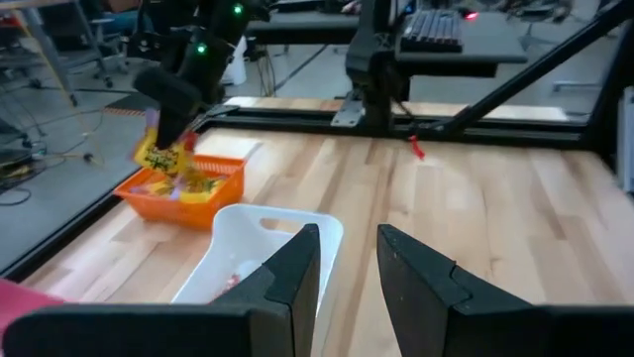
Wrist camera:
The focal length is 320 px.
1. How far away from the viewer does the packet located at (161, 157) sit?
16.7 inches.
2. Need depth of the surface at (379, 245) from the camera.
3.9 inches.
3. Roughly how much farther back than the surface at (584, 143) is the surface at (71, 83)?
135.6 inches.
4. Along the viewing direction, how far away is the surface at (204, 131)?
27.3 inches.
